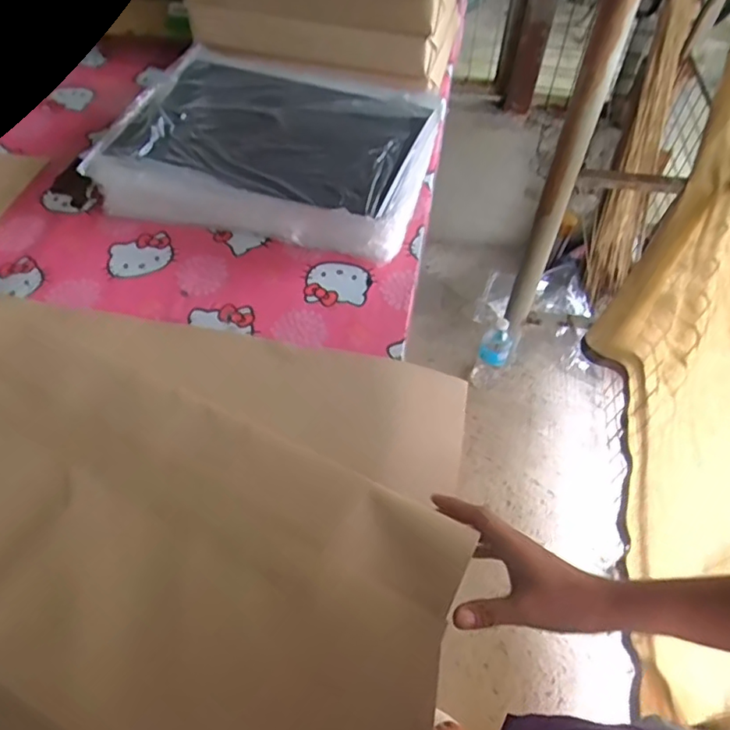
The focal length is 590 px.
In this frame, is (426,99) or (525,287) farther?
(525,287)

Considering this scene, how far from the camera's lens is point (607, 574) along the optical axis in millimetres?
1430

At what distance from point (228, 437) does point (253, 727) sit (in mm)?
226

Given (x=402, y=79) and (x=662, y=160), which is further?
(x=662, y=160)

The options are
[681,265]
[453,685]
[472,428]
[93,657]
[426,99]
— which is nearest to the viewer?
[93,657]

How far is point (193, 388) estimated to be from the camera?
1.875 ft

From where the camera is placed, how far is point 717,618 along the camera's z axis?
0.428 metres

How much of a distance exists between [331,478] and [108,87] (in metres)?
0.886

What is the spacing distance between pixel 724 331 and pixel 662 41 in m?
0.816

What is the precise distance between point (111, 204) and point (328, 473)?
1.741ft

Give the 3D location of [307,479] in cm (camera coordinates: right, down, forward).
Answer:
(-4.9, 9.8, 50.5)

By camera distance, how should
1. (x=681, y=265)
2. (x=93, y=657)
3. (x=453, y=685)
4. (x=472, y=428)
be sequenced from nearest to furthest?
(x=93, y=657), (x=453, y=685), (x=681, y=265), (x=472, y=428)

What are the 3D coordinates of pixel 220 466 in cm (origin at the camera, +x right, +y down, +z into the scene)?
(-12.4, 8.7, 50.5)

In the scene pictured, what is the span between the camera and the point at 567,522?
5.020ft

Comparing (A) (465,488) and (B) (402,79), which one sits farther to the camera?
(A) (465,488)

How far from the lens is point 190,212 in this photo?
797 millimetres

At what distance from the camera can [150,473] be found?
0.506 metres

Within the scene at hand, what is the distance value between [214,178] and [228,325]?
0.197m

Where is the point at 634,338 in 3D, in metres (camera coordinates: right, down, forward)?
(0.740, -0.072, 1.618)

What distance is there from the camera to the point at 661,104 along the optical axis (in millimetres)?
1398

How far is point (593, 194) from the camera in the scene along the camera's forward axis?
6.091 feet

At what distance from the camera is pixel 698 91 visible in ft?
4.972

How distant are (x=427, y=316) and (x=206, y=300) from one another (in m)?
1.144
